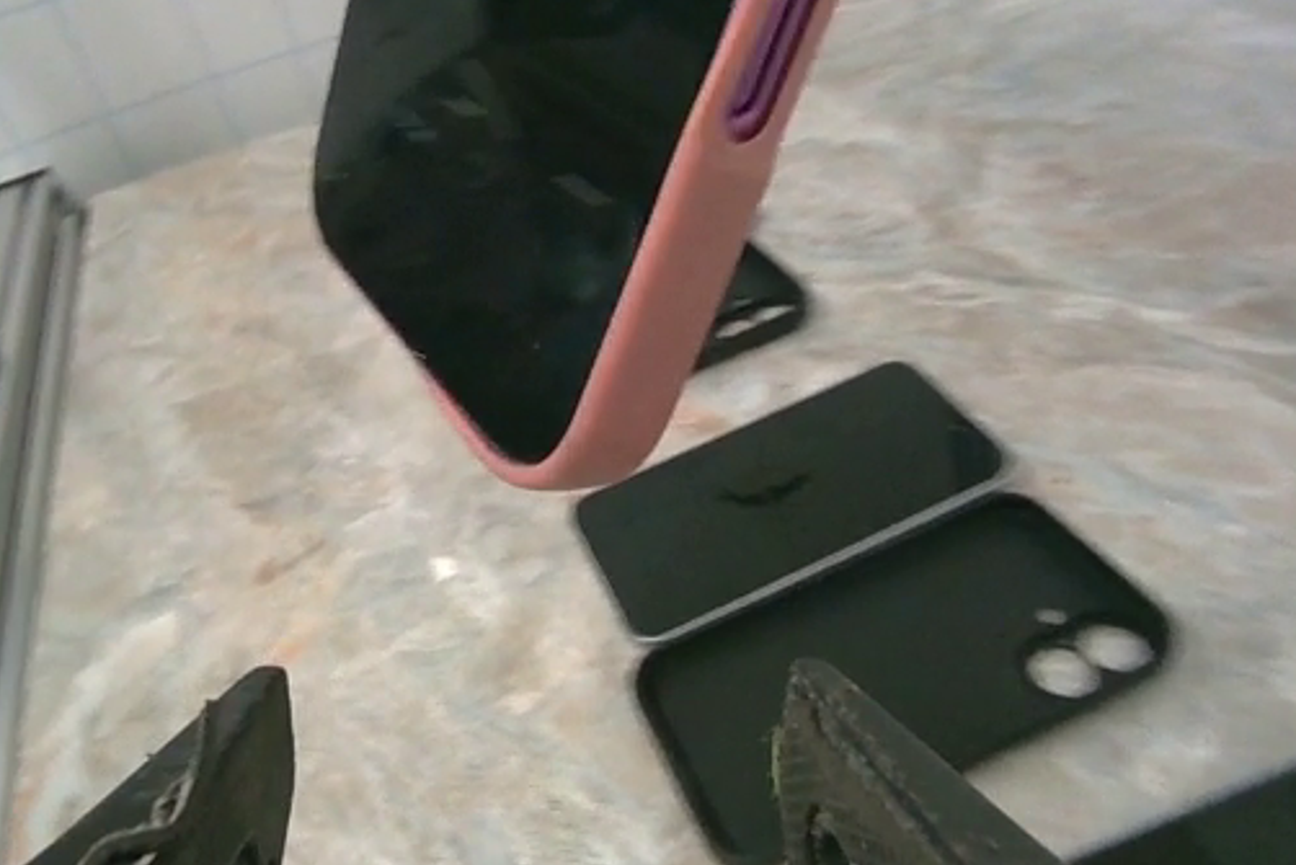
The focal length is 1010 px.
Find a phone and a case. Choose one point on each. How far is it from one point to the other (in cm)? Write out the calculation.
Phone: at (770, 504), depth ≈ 35.5 cm
Case: at (935, 620), depth ≈ 31.1 cm
Offset in the image plane ≈ 5.0 cm
Depth offset = 35.5 - 31.1 = 4.4 cm
Total distance = sqrt(offset in the image plane^2 + depth offset^2) = sqrt(5.0^2 + 4.4^2) = 6.7 cm
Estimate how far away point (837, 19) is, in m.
0.65
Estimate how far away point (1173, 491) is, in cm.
33.2
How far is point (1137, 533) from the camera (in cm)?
32.3
